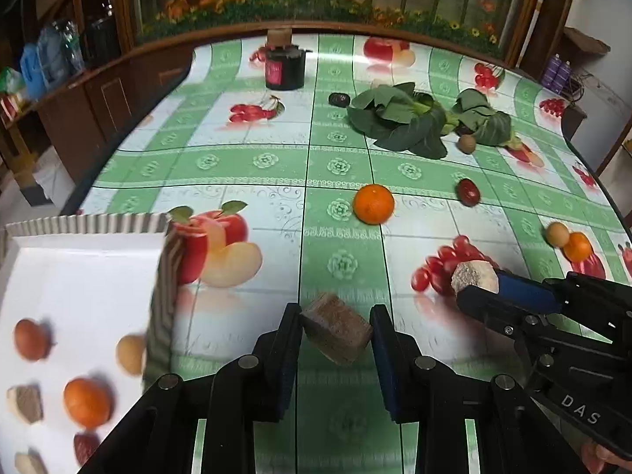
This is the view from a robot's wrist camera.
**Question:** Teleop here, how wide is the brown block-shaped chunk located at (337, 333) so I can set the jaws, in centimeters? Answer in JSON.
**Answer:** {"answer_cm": 3}

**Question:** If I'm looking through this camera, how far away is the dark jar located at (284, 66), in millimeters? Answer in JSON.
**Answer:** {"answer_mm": 296}

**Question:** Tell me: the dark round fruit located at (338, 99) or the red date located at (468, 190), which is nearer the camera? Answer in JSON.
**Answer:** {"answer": "red date"}

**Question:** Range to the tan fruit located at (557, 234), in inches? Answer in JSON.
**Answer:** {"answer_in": 8}

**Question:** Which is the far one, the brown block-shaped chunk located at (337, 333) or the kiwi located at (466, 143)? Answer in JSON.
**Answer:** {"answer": "kiwi"}

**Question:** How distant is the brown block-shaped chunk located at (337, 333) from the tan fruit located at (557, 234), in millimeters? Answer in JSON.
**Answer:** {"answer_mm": 247}

